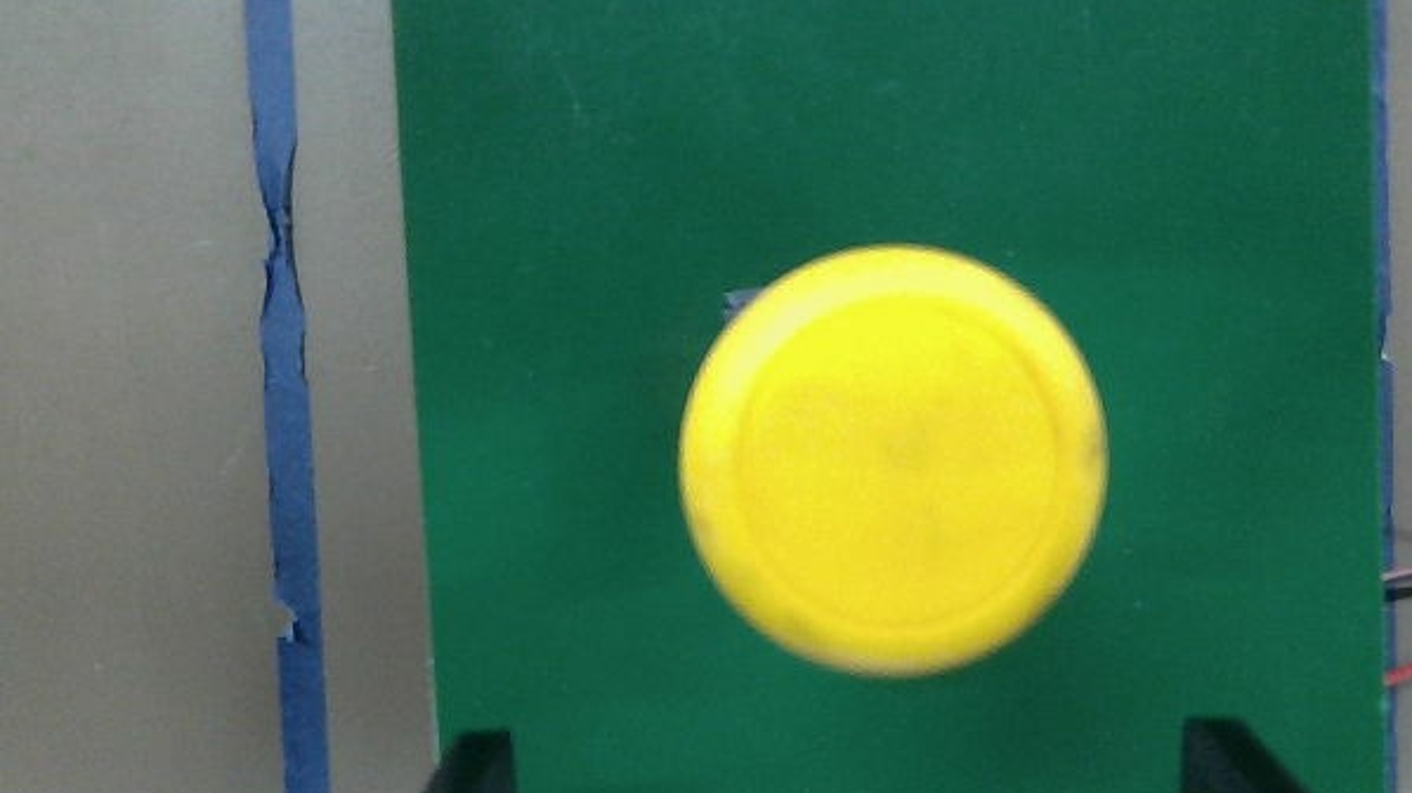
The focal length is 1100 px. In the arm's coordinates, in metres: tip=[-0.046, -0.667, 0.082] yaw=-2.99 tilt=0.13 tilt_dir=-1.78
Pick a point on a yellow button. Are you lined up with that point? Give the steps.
Yellow button: pixel (893, 435)
Where the gripper would land: (832, 721)
Error right in the picture ~ 0.004 m
Error up in the picture ~ 0.048 m
Picture right, in the arm's axes = (cos(yaw), sin(yaw)) = (cos(-2.99), sin(-2.99)) = (-0.989, -0.151)
Picture up, in the arm's axes = (-sin(yaw), cos(yaw)) = (0.151, -0.989)
Move = error right * picture right + error up * picture up = 0.004 * (-0.989, -0.151) + 0.048 * (0.151, -0.989) = (0.003, -0.048) m
Target = tip + move = (-0.046, -0.667) + (0.003, -0.048) = (-0.043, -0.715) m
Distance to move = sqrt(0.003**2 + (-0.048)**2) = 0.048 m
Lined up (within 0.02 m)? 0.048 >= 0.02, so no
